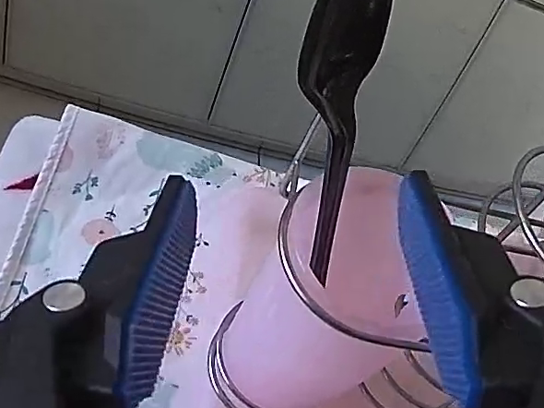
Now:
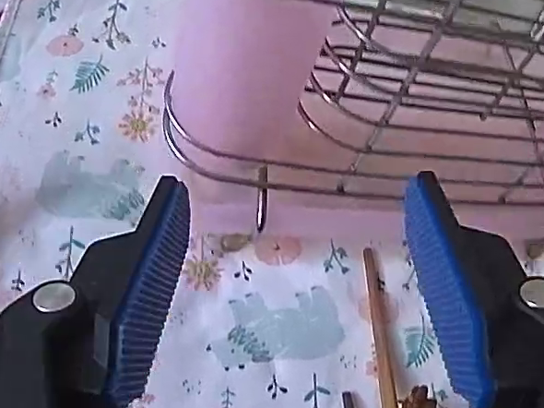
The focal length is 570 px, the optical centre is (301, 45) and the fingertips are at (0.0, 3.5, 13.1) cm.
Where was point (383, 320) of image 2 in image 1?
out of view
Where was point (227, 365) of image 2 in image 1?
out of view
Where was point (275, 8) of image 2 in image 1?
[348, 342]
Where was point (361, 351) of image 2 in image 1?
out of view
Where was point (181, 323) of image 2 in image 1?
out of view
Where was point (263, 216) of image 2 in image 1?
out of view
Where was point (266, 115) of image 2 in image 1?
[319, 397]
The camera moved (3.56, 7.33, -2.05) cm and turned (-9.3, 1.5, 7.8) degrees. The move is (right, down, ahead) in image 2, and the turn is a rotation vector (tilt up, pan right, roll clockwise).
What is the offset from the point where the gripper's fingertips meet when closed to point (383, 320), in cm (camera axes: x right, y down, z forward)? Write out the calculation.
Match in image 1: out of view, so can't triangulate
Depth by eye ≈ 26.3 cm
Right of the camera ≈ 4.2 cm
Down from the camera ≈ 13.9 cm
From the fingertips = (right, down, depth) - fingertips = (4.2, 13.9, 26.3) - (0.0, 3.5, 13.1) = (4.2, 10.4, 13.2) cm
Would the fingertips close on that exact spot? no
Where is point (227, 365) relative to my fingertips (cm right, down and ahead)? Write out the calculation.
Match in image 1: out of view, so can't triangulate
Depth by eye ≈ 23.0 cm
Right of the camera ≈ -3.4 cm
Down from the camera ≈ 14.6 cm
From the fingertips = (right, down, depth) - fingertips = (-3.4, 14.6, 23.0) - (0.0, 3.5, 13.1) = (-3.4, 11.1, 9.9) cm
Would the fingertips close on that exact spot? no
